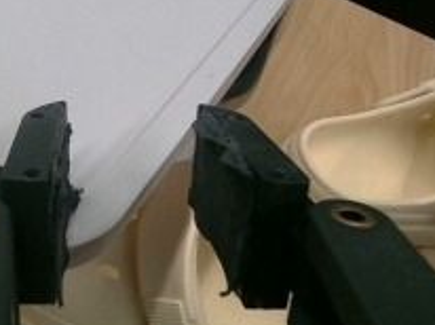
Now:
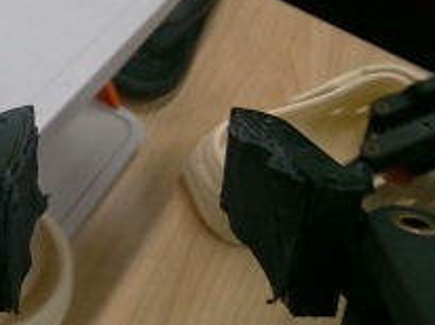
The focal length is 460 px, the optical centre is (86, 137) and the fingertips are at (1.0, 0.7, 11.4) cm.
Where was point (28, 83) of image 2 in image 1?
[158, 78]
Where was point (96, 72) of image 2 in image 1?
[234, 66]
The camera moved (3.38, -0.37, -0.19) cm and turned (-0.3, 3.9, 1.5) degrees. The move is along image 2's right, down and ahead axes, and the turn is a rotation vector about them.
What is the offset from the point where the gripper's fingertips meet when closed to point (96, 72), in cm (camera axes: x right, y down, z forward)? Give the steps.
In image 1: (234, 66)
Lens distortion: small
Without the rotation = (234, 66) rotated by (0.3, -3.9, -1.5) degrees = (198, 62)
Shift in x = 198 - 96 = 102 px
Pixels from centre = 198 - 86 = 112 px
Depth = (focal length * move right - pixels from centre * move ahead) / shift = (460 * 3.38 - 112 * (-0.19)) / 102 = (1554.8 - (-21.28)) / 102 = 1576.08 / 102 = 15.5 cm
Right of the camera = (x - centre x) * depth / focal length = (96 - 86) * 15.5 / 460 = 0.3 cm
Down from the camera = (y - centre y) * depth / focal length = (72 - 137) * 15.5 / 460 = -2.2 cm
From the fingertips = (right, down, depth) - fingertips = (0.3, -2.2, 15.5) - (1.0, 0.7, 11.4) = (-0.7, -2.9, 4.1) cm
Between the fingers? no
